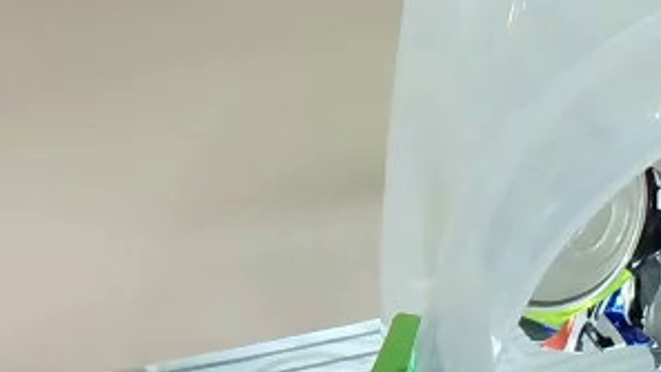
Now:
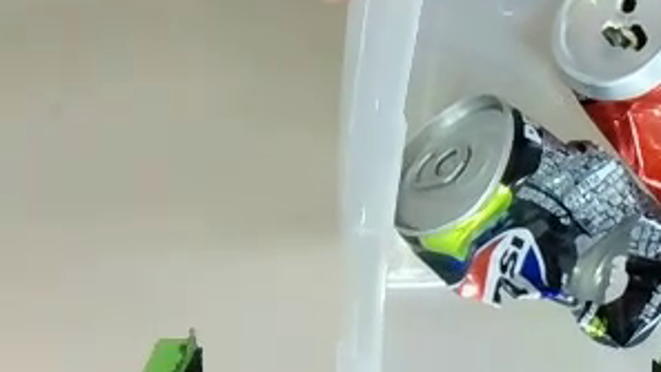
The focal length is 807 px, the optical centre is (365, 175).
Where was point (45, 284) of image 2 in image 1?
out of view
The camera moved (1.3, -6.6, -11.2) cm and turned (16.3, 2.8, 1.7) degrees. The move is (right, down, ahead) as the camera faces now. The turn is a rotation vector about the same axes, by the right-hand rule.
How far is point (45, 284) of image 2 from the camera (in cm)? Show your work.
In image 1: out of view, so can't triangulate
Depth by eye ~ 36.3 cm
